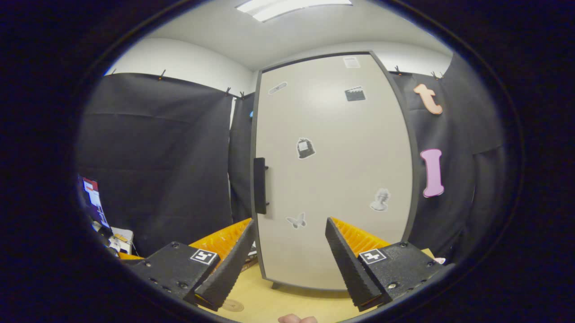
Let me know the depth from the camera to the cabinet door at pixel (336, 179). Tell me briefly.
Its depth is about 27.0 cm.
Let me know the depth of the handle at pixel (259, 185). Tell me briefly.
Its depth is about 33.5 cm.
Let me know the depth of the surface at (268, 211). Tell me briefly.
Its depth is about 33.0 cm.
